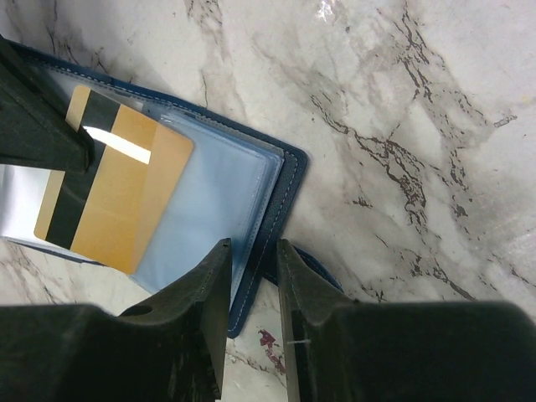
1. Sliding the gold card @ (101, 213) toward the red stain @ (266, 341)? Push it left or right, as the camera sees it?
right
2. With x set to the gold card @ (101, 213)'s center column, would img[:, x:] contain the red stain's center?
yes
